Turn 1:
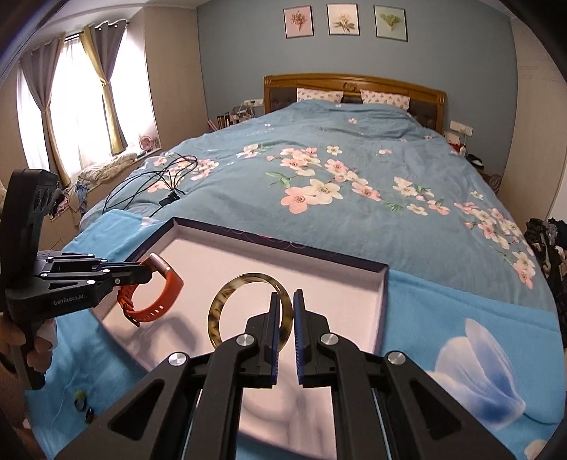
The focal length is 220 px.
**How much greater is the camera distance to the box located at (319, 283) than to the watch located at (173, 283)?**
approximately 3.0 inches

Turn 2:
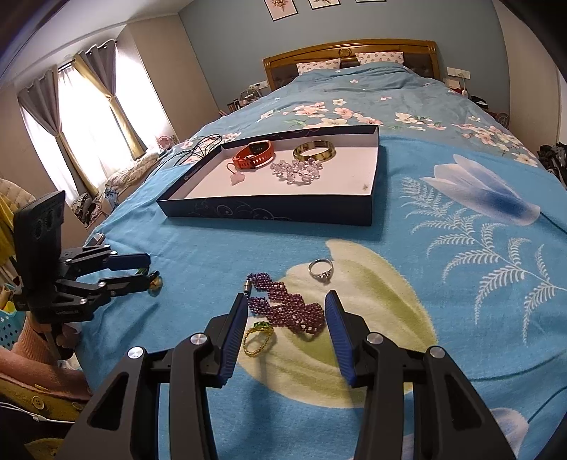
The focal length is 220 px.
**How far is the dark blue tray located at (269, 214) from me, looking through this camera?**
approximately 8.4 inches

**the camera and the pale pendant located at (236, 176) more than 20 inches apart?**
nope

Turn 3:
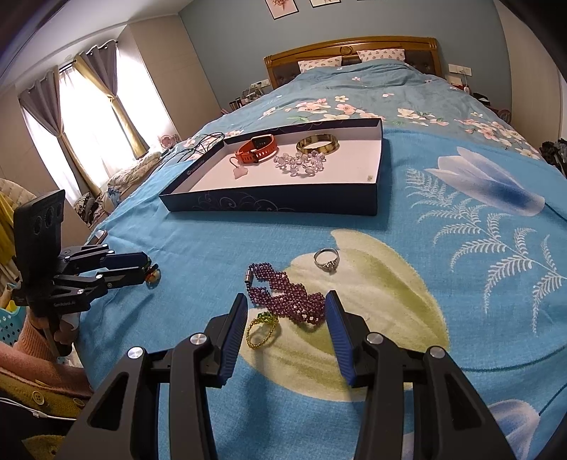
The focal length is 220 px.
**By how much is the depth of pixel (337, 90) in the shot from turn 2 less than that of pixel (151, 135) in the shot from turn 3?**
42.8 inches

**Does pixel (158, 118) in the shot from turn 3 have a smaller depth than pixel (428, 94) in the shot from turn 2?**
nope

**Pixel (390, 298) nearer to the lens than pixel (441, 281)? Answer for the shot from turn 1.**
yep

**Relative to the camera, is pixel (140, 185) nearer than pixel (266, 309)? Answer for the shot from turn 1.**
nope

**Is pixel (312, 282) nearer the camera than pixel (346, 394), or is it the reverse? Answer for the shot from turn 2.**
pixel (346, 394)

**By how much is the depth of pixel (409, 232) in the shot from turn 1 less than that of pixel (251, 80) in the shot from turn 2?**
64.8 inches

